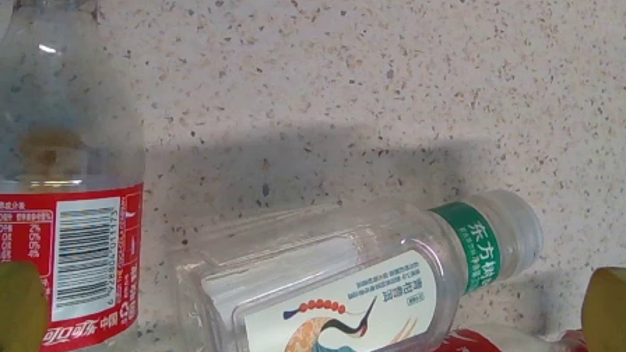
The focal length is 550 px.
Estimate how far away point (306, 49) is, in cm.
25.5
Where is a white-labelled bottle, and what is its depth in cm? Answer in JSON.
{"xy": [299, 302], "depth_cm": 18.4}
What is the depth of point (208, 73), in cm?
23.5
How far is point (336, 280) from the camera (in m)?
0.19
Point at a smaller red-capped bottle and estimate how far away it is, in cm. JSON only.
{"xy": [39, 176], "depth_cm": 15.4}
